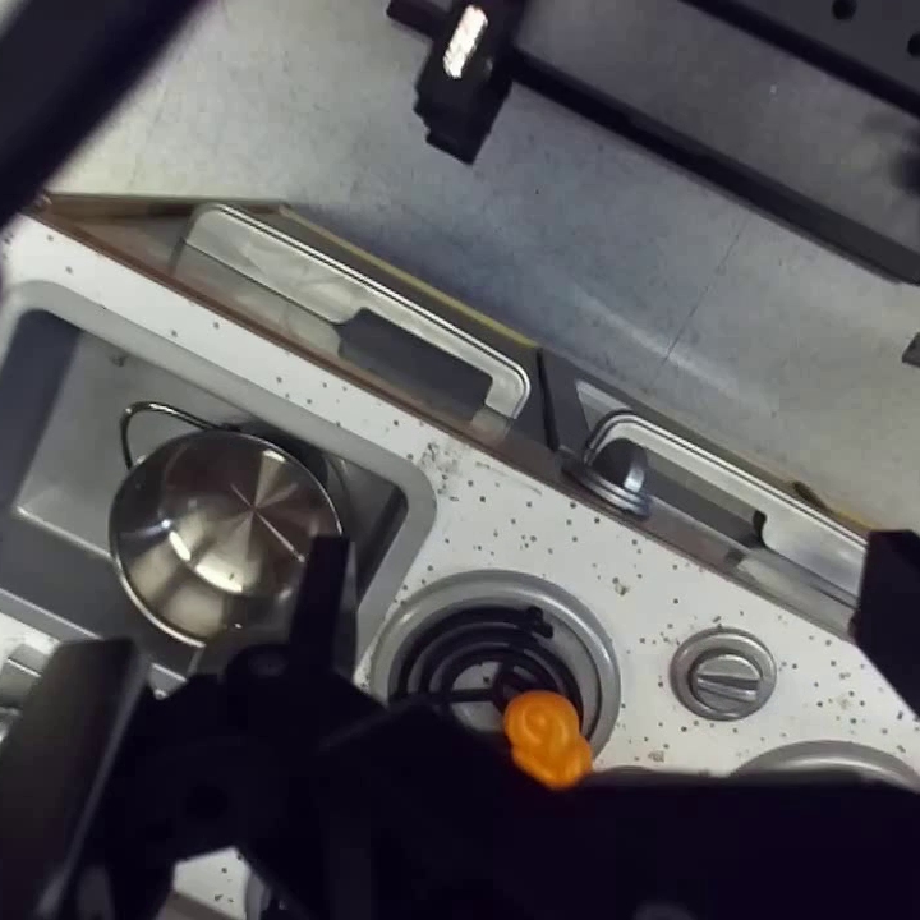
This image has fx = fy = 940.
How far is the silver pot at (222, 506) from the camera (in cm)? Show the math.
True size ≈ 12.6 cm
Opposite edges: (180, 639), (245, 429)
Size in the image = √((245 - 180)² + (639 - 429)²) = 220 px
Depth = focal length · true size / size in the image = 940 · 12.6 / 220 = 53.8 cm
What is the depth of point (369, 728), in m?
0.094
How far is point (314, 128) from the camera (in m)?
1.042
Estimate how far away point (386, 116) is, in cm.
102.9
